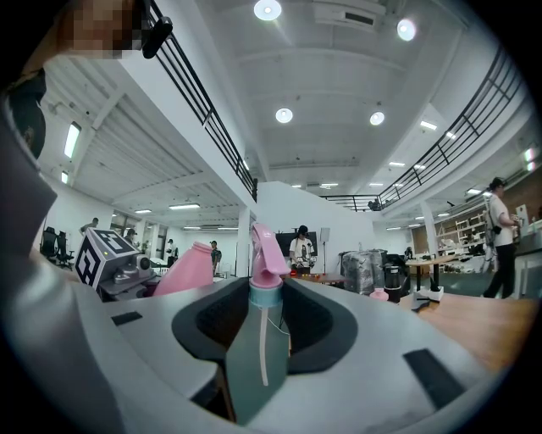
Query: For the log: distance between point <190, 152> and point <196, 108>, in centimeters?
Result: They're about 91 cm apart.
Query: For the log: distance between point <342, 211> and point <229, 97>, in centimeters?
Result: They're about 462 cm apart.
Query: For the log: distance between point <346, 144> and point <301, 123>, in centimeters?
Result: They're about 209 cm apart.
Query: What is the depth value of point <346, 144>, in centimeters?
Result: About 421 cm.
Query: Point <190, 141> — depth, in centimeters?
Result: It's 138 cm away.
